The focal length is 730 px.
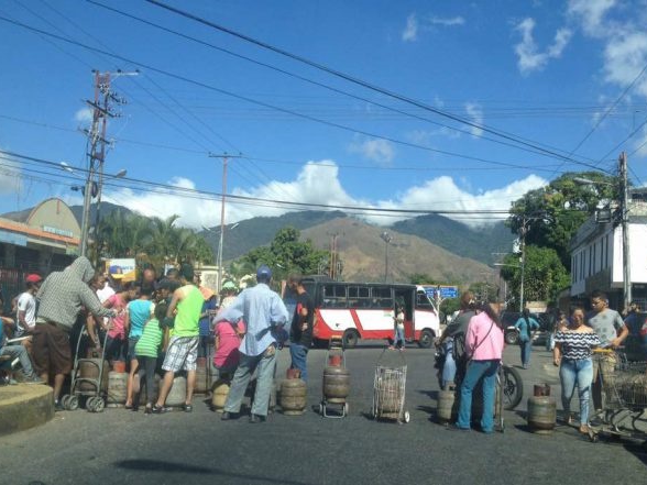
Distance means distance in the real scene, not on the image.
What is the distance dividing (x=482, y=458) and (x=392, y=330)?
21.8 meters

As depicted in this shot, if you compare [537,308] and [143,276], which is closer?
[143,276]

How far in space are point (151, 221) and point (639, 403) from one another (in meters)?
41.4

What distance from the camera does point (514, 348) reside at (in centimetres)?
3575

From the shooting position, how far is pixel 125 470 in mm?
6414

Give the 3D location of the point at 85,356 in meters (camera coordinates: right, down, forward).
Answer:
(-3.31, 1.59, 10.15)

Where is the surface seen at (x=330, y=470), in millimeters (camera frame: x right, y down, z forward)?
(65, 2078, 6660)

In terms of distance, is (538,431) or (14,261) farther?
(14,261)

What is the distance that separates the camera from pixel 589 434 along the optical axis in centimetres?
898

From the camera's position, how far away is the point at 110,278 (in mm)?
14742

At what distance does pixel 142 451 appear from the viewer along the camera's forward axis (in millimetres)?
7148

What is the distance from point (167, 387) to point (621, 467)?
5.43m

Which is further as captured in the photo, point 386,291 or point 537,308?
point 537,308

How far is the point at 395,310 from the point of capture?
2934cm

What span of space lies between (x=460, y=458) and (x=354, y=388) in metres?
5.72

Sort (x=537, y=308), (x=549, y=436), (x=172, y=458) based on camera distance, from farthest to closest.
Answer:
1. (x=537, y=308)
2. (x=549, y=436)
3. (x=172, y=458)

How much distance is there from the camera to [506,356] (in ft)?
86.9

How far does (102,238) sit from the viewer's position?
45719mm

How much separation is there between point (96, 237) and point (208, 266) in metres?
30.2

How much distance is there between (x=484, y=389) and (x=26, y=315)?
7.36 metres

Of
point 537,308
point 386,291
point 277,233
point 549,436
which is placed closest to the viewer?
point 549,436

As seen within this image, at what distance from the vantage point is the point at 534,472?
22.9ft

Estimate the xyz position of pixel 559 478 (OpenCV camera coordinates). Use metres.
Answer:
(2.18, 2.19, 6.76)
